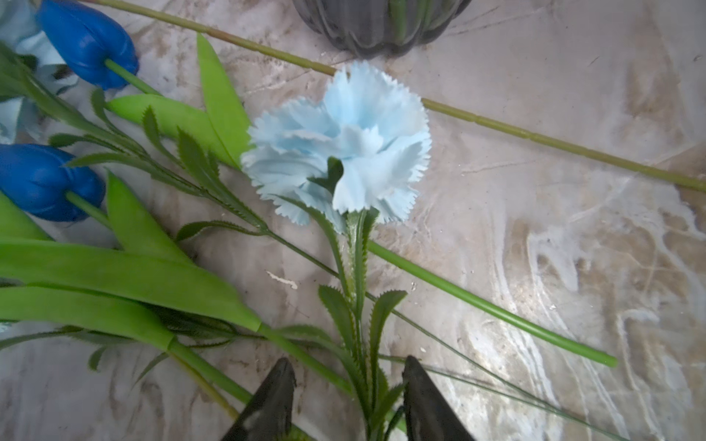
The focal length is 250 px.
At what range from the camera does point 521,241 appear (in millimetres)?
119

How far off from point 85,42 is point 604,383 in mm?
292

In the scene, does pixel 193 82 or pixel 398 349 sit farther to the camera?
pixel 193 82

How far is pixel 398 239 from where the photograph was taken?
0.408 ft

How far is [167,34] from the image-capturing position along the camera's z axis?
0.500 ft

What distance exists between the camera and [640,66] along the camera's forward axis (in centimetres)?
12.2

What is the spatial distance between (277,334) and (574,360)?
13.7 cm

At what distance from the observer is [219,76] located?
13.2 cm

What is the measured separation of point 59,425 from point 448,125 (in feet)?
0.84

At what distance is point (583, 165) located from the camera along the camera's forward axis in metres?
0.12

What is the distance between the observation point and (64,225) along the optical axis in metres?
0.14

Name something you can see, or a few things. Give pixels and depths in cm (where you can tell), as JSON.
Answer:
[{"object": "blue tulip buds", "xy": [85, 41], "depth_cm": 12.6}, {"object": "pale blue carnation", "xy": [339, 144]}]

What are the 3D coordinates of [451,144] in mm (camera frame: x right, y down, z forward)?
(53, -41, 127)

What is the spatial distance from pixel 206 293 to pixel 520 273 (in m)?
0.15

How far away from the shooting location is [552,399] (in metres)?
0.11

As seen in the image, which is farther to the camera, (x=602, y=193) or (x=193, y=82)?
(x=193, y=82)

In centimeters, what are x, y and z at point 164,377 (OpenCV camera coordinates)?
(-9.6, 7.3, 12.9)
